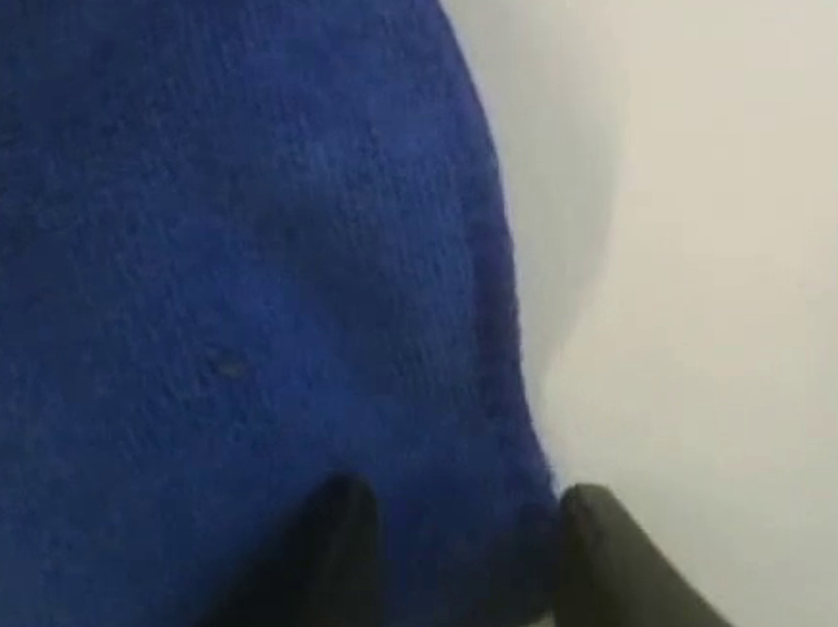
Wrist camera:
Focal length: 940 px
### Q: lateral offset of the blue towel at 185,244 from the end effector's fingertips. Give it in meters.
It's 0.032 m to the left.

